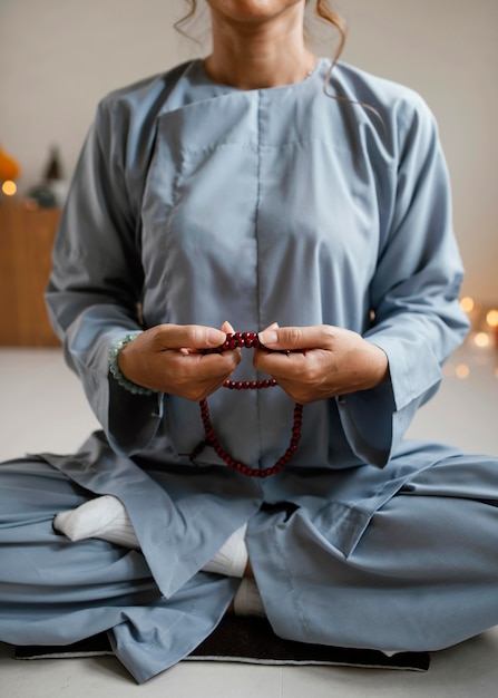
Q: I want to know how far the beaded string located at 245,386 is from the spot at pixel 381,432. Measure in m.
A: 0.17 m
Q: What's the distance to the spot at pixel 387,152 from the camera position? Measure in m.
A: 1.38 m
Q: What depth would a depth sensor at the camera report for the beaded string? Measure in m.
A: 1.30 m
Q: Give me the depth of the green beaded bracelet. Measure in m.
A: 1.34 m
Q: Measure the white sock located at 123,533 to the green beaded bracelet located at 117,369, straight line. Measure in m.
A: 0.18 m
